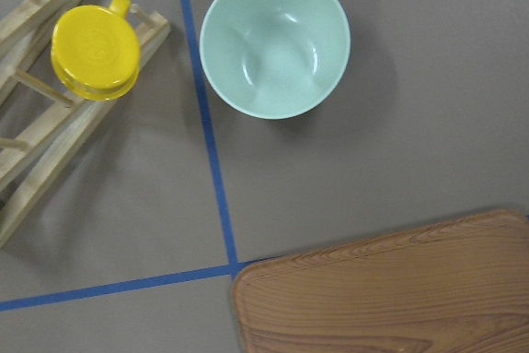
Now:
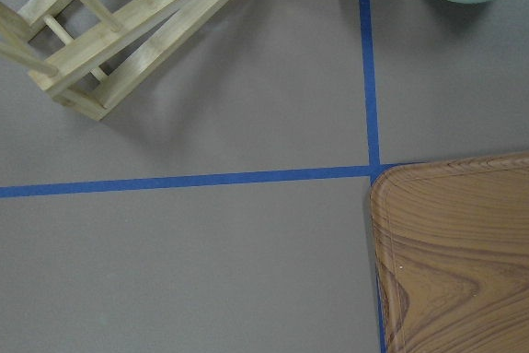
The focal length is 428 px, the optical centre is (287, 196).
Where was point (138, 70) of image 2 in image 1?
[21, 205]
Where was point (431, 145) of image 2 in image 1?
[281, 240]
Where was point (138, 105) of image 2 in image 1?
[29, 233]
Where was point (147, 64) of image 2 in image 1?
[27, 200]
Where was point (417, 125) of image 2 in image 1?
[266, 224]
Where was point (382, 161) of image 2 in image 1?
[239, 260]
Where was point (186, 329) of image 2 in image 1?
out of view
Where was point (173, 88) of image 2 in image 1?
[55, 214]
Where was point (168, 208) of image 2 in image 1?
[63, 319]
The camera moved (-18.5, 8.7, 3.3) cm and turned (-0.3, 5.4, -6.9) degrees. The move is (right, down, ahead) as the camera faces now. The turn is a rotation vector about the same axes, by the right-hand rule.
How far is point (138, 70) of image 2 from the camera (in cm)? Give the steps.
In image 1: (21, 205)
Lens distortion: small
Without the rotation = (21, 205) rotated by (0.3, -5.4, 6.9) degrees = (-37, 167)
Parallax in x = -37 − 138 = -175 px
Pixels from centre = -37 − 287 = -324 px
Depth = (focal length × move right − pixels from centre × move ahead) / parallax = (428 × (-18.5) − (-324) × 3.3) / (-175) = (-7918 − (-1069.2)) / (-175) = -6848.8 / (-175) = 39.1 cm
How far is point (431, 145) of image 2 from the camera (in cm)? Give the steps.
In image 1: (281, 240)
Lens distortion: small
Without the rotation = (281, 240) rotated by (0.3, -5.4, 6.9) degrees = (235, 235)
Parallax in x = 235 − 431 = -196 px
Pixels from centre = 235 − 287 = -52 px
Depth = (focal length × move right − pixels from centre × move ahead) / parallax = (428 × (-18.5) − (-52) × 3.3) / (-196) = (-7918 − (-171.6)) / (-196) = -7746.4 / (-196) = 39.5 cm
